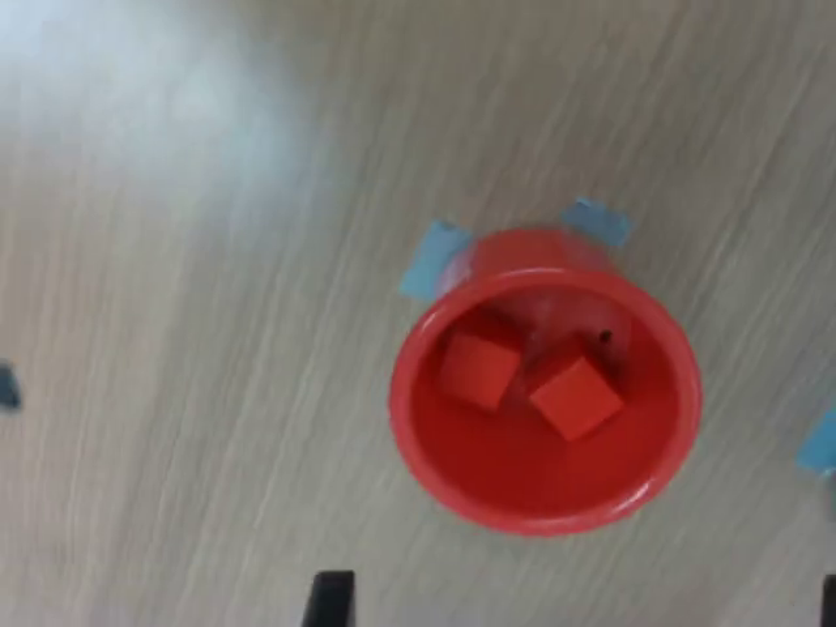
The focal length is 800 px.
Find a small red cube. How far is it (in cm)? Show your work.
Location: (570, 391)
Edge pixels: (546, 358), (594, 426)
Apparent size = sqrt((594 - 546)^2 + (426 - 358)^2) = 83 px
Real size: about 3.1 cm
Depth = focal length * real size / apparent size = 800 * 3.1 / 83 = 29.9 cm
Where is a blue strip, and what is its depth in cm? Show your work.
Location: (446, 241)
Edge pixels: (413, 297), (455, 226)
Apparent size = sqrt((455 - 413)^2 + (297 - 226)^2) = 82 px
Real size: about 3.3 cm
Depth = focal length * real size / apparent size = 800 * 3.3 / 82 = 32.2 cm
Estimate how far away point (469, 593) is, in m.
0.371
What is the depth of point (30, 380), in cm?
34.2
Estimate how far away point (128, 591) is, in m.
0.385
